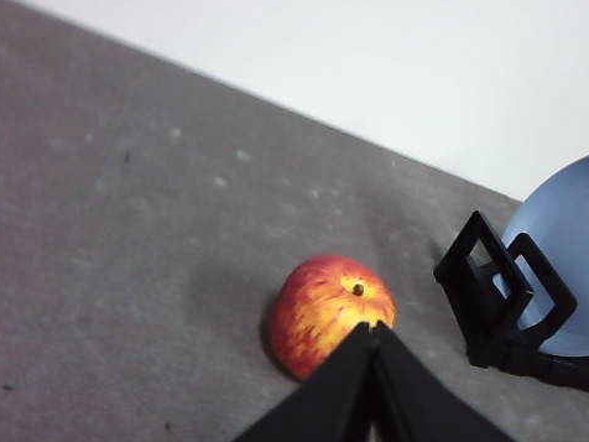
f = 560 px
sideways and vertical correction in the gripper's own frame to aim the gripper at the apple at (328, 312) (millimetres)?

25 millimetres to the left / 86 millimetres down

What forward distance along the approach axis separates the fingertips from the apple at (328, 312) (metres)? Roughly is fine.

0.17 metres

